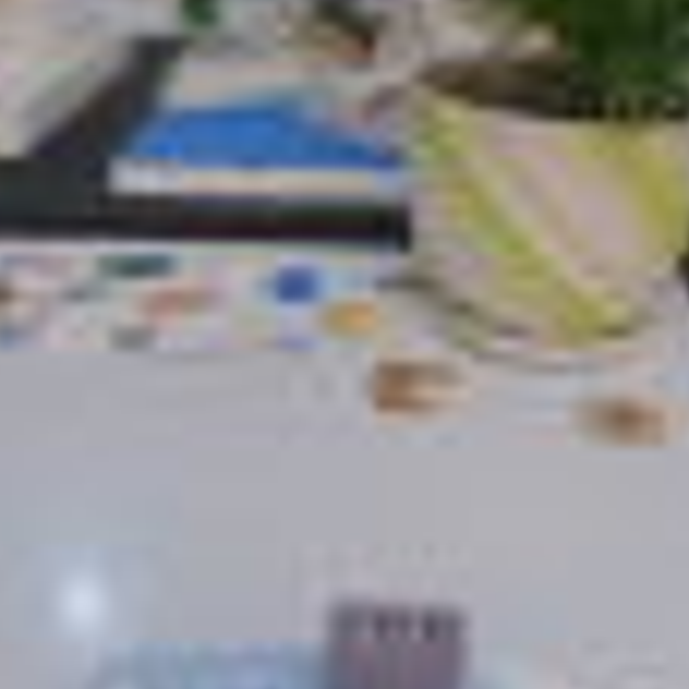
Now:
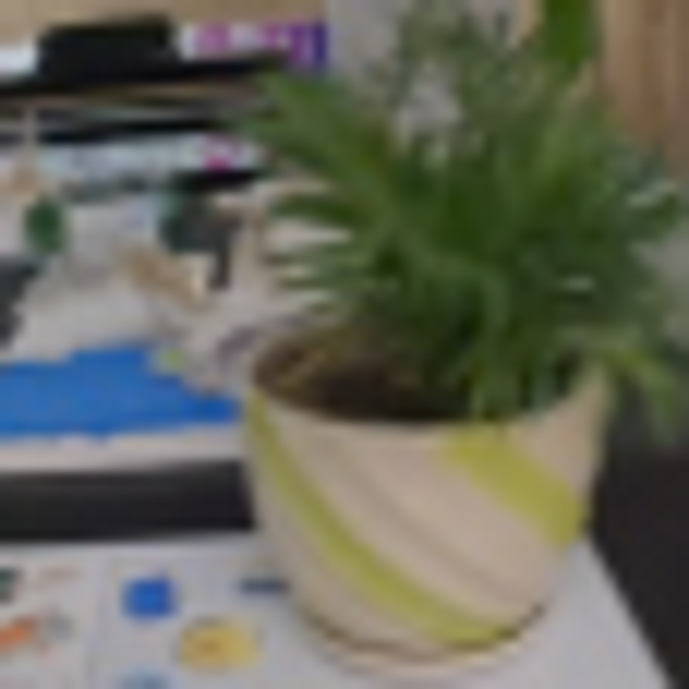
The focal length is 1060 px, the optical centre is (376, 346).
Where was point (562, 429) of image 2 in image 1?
[683, 145]
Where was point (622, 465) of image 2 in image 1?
out of view
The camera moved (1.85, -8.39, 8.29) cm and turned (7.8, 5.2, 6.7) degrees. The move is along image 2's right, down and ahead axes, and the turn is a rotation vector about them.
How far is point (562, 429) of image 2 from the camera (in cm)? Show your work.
Same point in image 1: (683, 145)
Lens distortion: too large to triangulate
Depth ≈ 46.9 cm
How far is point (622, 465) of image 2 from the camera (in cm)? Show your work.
Same point in image 1: out of view, so can't triangulate
Depth ≈ 79.8 cm
